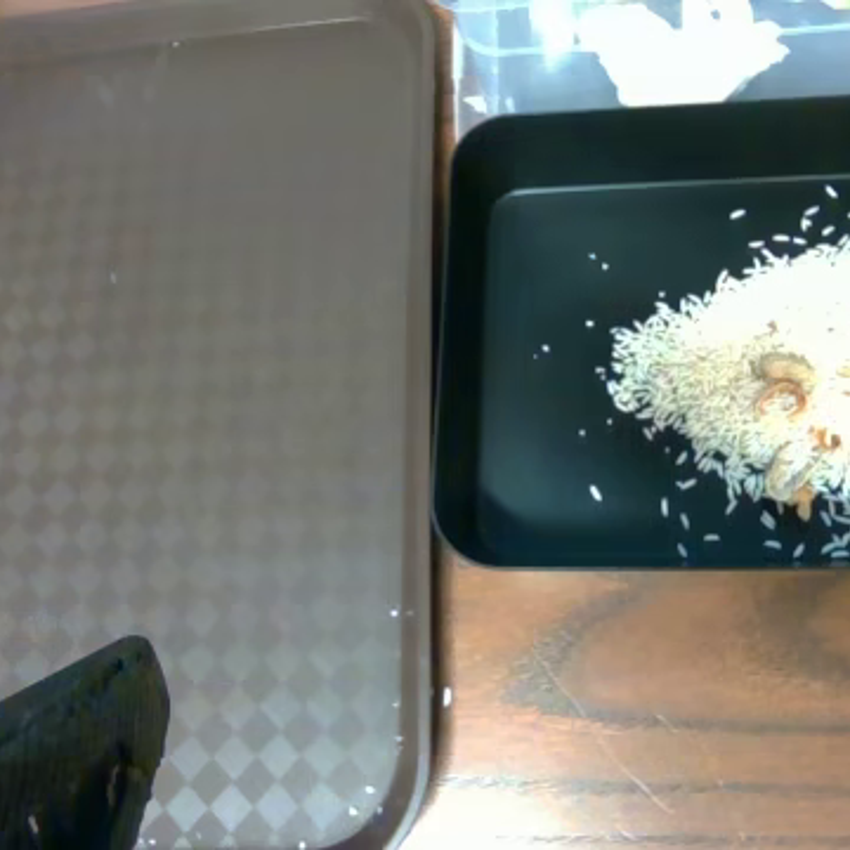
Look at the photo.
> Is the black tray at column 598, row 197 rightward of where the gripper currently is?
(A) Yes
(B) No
(A) Yes
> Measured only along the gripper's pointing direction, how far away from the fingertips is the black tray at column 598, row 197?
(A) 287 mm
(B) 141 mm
(A) 287 mm
